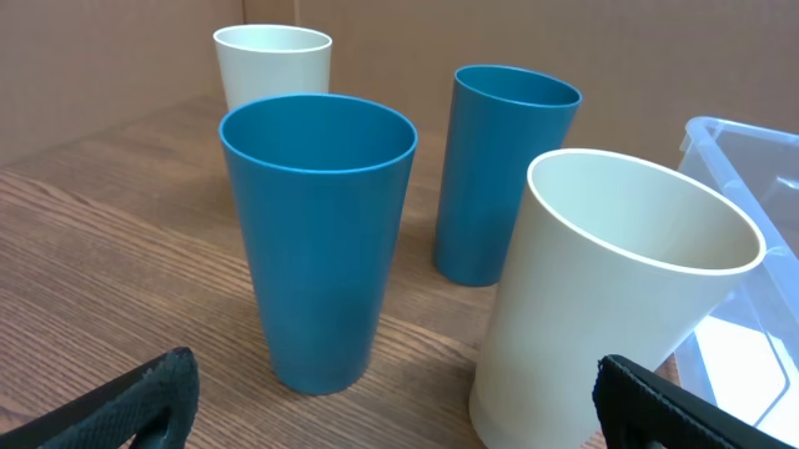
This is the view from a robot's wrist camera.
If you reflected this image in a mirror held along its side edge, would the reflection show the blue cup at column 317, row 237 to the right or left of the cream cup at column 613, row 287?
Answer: right
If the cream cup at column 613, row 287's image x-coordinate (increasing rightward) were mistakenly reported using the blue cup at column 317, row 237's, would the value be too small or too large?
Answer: too small
